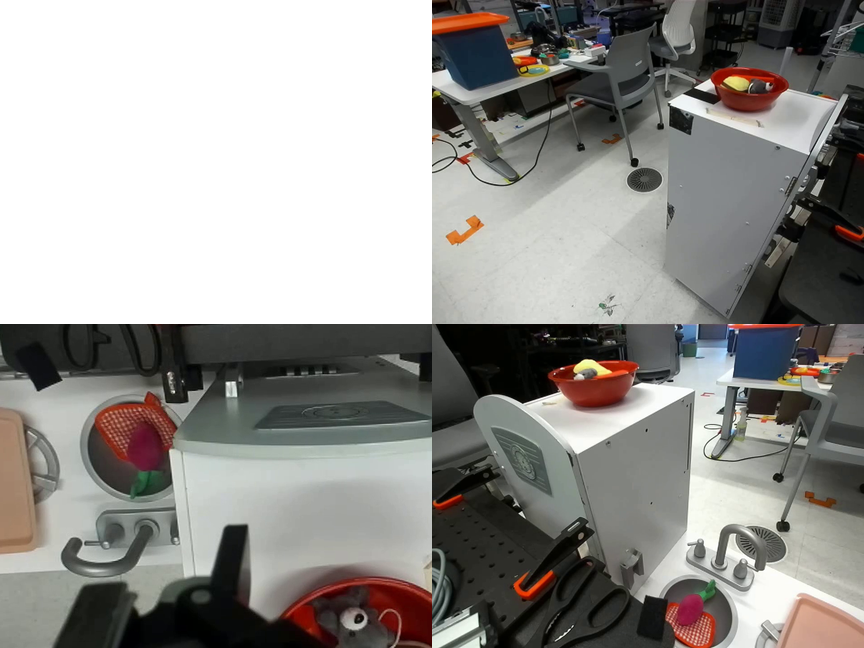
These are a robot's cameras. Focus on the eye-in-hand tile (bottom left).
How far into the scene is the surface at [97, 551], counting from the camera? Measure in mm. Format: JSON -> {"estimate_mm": 856}
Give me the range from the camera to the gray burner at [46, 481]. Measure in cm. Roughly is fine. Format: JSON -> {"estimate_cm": 83}
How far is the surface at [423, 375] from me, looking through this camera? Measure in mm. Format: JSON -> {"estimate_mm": 545}
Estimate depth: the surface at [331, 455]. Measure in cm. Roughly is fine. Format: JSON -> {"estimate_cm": 34}
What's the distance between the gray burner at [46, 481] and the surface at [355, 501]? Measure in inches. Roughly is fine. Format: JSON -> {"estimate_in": 22}
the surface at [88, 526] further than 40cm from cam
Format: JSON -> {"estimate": true}
